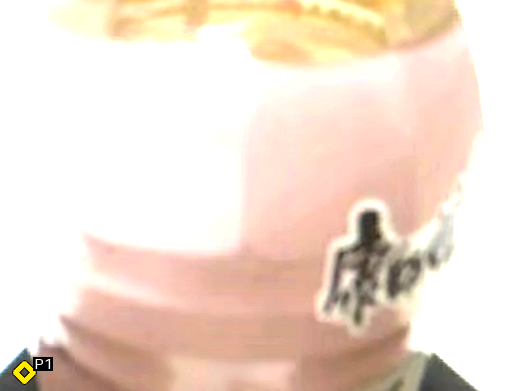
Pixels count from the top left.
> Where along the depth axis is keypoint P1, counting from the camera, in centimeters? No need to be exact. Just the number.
9
